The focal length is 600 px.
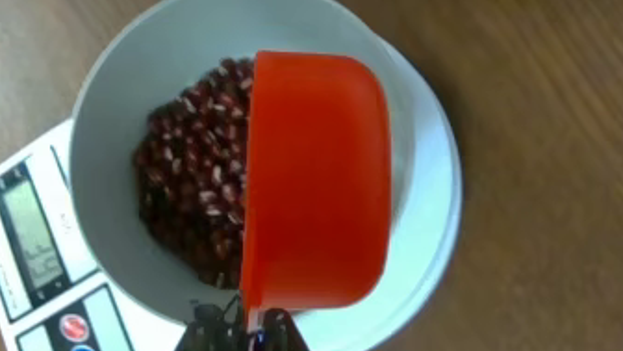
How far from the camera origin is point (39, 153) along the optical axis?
0.918ft

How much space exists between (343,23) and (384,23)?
0.090 m

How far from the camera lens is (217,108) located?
0.788 feet

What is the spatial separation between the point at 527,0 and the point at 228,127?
15.2 centimetres

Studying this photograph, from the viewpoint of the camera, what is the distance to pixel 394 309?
23.1cm

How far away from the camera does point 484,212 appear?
0.878 ft

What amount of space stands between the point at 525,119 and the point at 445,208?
0.070 meters

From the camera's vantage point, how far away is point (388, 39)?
0.940 feet

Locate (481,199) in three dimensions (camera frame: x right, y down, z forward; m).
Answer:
(0.072, 0.010, 0.269)

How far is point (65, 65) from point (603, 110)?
262 mm

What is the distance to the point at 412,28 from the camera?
0.286 m

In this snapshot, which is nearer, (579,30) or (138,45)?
(138,45)

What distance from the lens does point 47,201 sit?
0.907ft

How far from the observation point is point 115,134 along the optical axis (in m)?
0.226

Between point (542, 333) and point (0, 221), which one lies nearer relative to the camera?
point (542, 333)

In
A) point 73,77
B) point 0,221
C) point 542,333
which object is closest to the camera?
point 542,333

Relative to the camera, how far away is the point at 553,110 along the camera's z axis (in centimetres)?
27.1

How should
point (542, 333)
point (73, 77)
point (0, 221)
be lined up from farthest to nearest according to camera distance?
point (73, 77)
point (0, 221)
point (542, 333)

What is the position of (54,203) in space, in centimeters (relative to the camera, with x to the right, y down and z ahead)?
(-12.1, 1.3, 27.5)

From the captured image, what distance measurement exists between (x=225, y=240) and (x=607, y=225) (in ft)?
0.512

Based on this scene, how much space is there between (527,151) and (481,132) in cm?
2.0

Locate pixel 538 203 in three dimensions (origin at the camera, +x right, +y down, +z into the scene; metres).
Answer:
(0.095, 0.011, 0.266)
